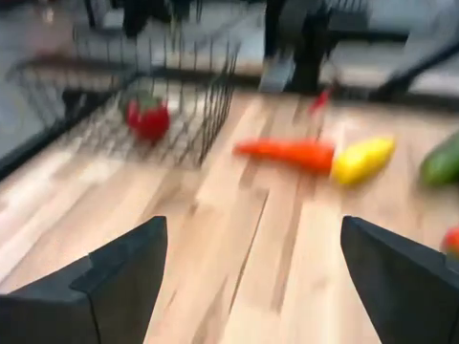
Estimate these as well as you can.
Suppose the dull green cucumber at (447, 166) gets towed away from the orange carrot at (306, 153). Which side of the dull green cucumber at (447, 166) is at the back, right or left?
left
If the orange carrot at (306, 153) had been mistakenly moved to exactly where the dull green cucumber at (447, 166) is, which way would it need to go back in the image, left or right?
left
